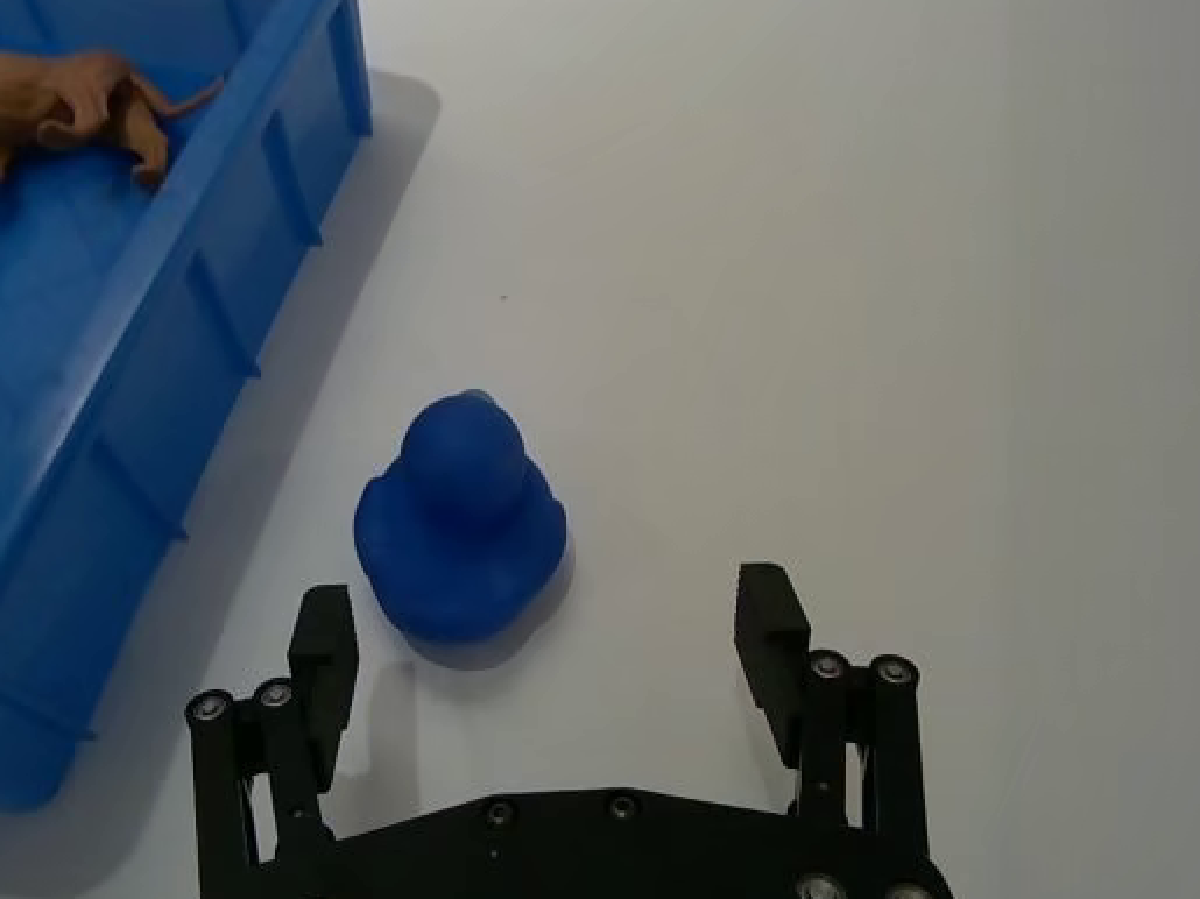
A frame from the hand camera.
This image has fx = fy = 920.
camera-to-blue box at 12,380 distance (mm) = 244
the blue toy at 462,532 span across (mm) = 43
